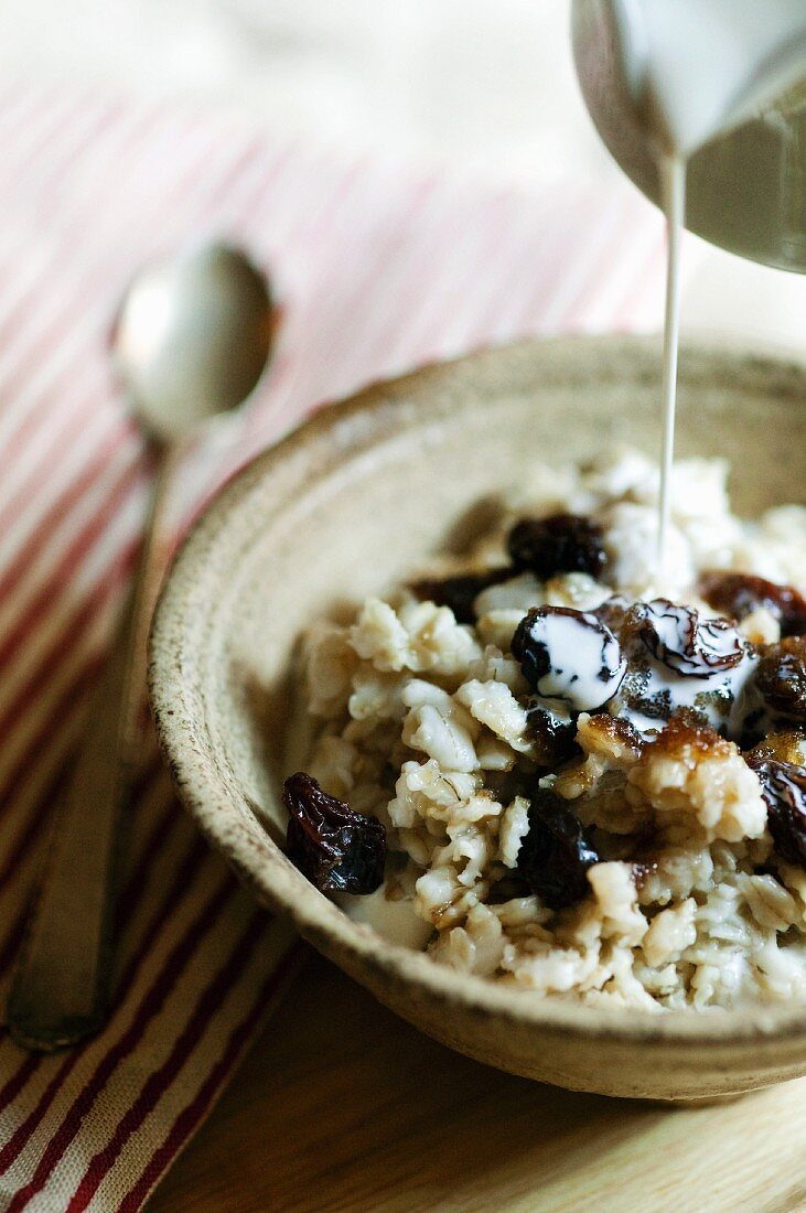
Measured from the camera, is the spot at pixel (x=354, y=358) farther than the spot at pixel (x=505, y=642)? Yes.
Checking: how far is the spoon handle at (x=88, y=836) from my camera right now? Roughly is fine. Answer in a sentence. Its depth is about 0.29 meters.
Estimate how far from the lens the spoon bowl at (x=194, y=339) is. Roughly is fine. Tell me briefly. 0.37 meters, roughly.
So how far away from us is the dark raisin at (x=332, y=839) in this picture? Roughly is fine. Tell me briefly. Estimated at 0.26 meters.
